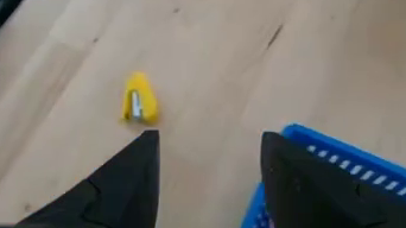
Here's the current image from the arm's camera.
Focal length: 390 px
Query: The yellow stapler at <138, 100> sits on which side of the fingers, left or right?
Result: Left
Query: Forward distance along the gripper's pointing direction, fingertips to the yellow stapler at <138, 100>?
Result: 17.5cm
